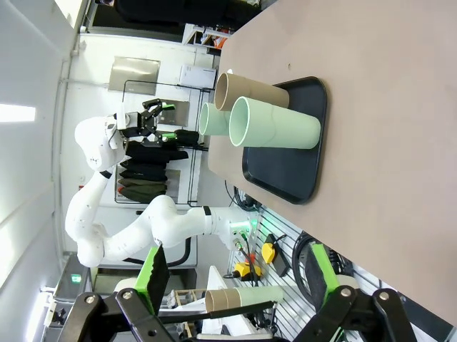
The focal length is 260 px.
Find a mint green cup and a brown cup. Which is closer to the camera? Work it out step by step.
Mint green cup: at (259, 124), depth: about 40.9 cm
Brown cup: at (232, 87), depth: about 50.7 cm
Depths: 40.9 < 50.7
Closer to the camera: mint green cup
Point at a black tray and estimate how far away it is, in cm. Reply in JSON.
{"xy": [283, 171], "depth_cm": 59.4}
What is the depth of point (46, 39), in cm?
227.9
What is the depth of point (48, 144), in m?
3.134
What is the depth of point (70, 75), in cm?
342.1
